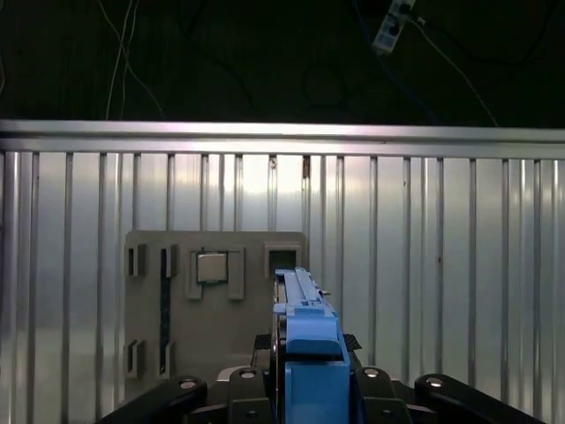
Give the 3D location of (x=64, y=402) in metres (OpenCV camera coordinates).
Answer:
(-0.253, 0.218, 0.406)

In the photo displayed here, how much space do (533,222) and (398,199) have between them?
168mm

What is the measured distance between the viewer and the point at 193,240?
1.311ft

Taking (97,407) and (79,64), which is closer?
(97,407)

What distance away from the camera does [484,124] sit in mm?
1277

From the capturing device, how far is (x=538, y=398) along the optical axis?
1.364ft

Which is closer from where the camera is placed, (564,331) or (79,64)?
(564,331)

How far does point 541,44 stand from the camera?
1.285 m

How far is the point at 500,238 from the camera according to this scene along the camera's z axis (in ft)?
1.373

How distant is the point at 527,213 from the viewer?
0.420 meters

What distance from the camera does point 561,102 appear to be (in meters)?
1.284

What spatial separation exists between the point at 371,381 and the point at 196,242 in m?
0.317

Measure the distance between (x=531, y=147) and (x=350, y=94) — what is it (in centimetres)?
91.4

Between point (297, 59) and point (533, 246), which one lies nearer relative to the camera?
point (533, 246)

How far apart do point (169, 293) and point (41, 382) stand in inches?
7.34

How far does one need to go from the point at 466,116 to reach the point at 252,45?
82.0 cm

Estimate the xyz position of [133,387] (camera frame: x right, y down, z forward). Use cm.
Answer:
(-16.6, 19.3, 39.2)

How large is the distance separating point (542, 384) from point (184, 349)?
0.427 m

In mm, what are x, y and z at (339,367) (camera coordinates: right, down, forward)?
(20, 51, 117)

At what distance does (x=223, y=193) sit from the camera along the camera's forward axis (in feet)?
1.358

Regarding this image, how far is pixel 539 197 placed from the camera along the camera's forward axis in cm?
42.2
